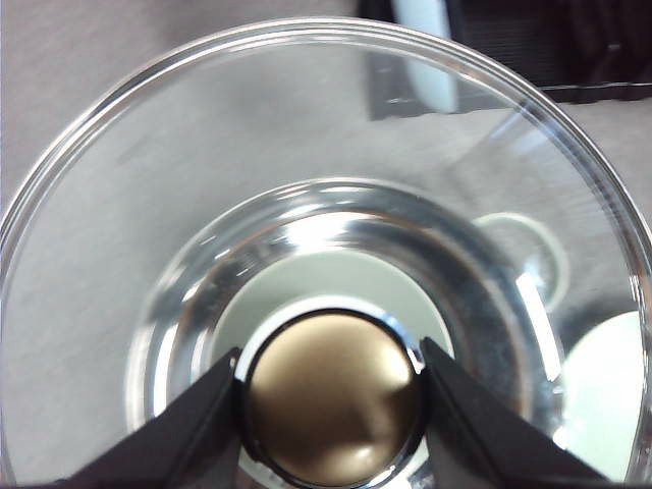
Need depth of the surface at (532,421) from the camera. Tell me briefly.
Roughly 21.1 cm from the viewpoint.
Need depth of the surface at (58,149) from the camera. Tell me briefly.
Roughly 15.9 cm from the viewpoint.
Need depth of the surface at (75,287) from the camera. Tell me briefly.
Roughly 40.1 cm from the viewpoint.
